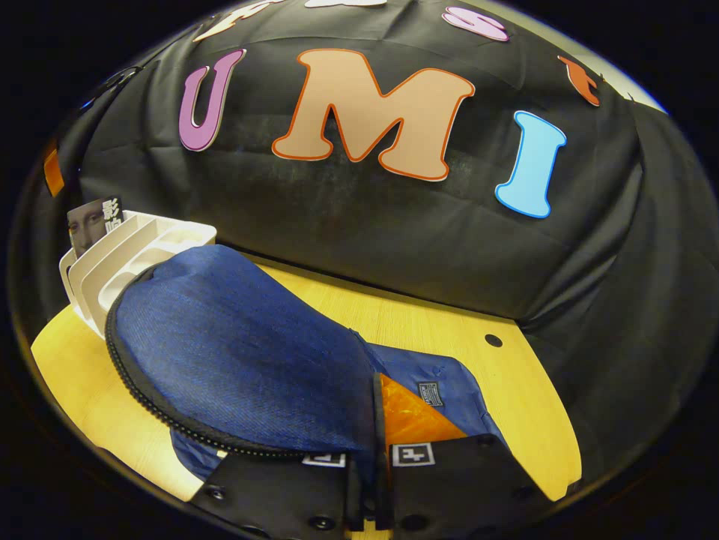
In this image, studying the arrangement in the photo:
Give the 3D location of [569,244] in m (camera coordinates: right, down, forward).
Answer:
(0.550, -0.082, 0.454)

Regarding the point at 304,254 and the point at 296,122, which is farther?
the point at 304,254

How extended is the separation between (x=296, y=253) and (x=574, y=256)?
0.734 metres

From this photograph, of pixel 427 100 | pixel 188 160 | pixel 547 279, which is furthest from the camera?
pixel 547 279

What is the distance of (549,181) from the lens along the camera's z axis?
398 millimetres

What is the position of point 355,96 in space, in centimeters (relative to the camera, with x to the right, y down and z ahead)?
(-1.3, -35.4, 32.7)

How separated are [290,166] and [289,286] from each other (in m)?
0.291

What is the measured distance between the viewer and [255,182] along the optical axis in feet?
1.493

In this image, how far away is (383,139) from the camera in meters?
0.387

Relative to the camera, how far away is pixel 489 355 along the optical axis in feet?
1.403

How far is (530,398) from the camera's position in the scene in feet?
1.017

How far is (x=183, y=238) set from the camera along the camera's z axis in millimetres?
319

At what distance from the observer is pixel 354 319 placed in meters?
0.466

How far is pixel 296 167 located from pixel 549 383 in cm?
75.2

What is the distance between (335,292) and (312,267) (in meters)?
0.091

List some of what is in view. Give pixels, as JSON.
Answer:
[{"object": "dark book", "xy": [90, 224]}, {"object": "bookshelf", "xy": [131, 255]}]

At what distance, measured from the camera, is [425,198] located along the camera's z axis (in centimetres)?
45.0

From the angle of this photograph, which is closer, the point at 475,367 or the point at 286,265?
the point at 475,367
